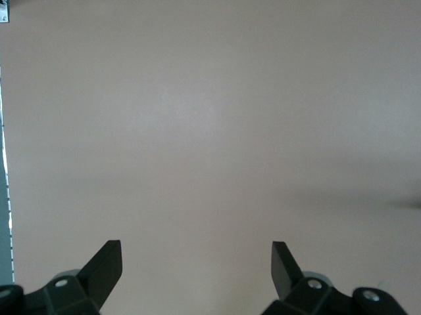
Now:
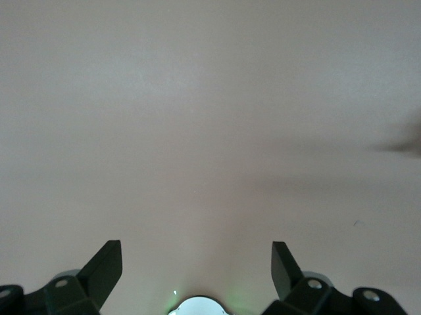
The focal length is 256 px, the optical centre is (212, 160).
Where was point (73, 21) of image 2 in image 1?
[105, 83]
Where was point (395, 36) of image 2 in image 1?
[411, 91]
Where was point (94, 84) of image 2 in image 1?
[120, 136]
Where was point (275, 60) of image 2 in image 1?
[287, 115]
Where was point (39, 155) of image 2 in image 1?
[70, 197]
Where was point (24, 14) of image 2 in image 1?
[67, 78]
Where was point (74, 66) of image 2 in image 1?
[104, 120]
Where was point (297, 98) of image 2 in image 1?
[310, 151]
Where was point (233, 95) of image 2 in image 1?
[246, 148]
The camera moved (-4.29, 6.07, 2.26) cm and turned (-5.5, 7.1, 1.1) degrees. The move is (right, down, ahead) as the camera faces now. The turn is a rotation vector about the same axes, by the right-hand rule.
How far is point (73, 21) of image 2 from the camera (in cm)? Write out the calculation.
Same point in image 1: (105, 83)
Lens distortion: small
With the camera's turn undone = (105, 83) rotated by (5.5, -7.1, -1.1) degrees = (59, 52)
Disparity in y = 52 - 21 = 31 px
Pixels from centre = 52 - 160 = -108 px
Depth = (focal length * move down - pixels from centre * move ahead) / disparity = (256 * 6.07 - (-108) * 2.26) / 31 = (1553.92 - (-244.08)) / 31 = 1798 / 31 = 58.0 cm
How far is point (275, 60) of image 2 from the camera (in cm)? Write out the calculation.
Same point in image 1: (287, 115)
Lens distortion: small
With the camera's turn undone = (287, 115) rotated by (5.5, -7.1, -1.1) degrees = (254, 90)
Disparity in y = 90 - 60 = 30 px
Pixels from centre = 90 - 160 = -70 px
Depth = (focal length * move down - pixels from centre * move ahead) / disparity = (256 * 6.07 - (-70) * 2.26) / 30 = (1553.92 - (-158.2)) / 30 = 1712.12 / 30 = 57.1 cm
